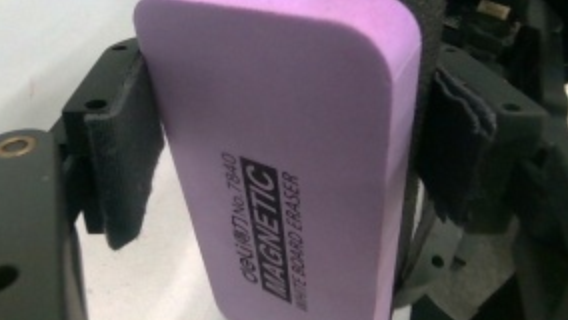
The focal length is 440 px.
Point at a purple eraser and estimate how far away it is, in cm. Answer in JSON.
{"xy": [283, 59], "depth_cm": 7.6}
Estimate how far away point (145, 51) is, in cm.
9.3
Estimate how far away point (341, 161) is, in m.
0.08
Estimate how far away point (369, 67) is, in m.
0.07
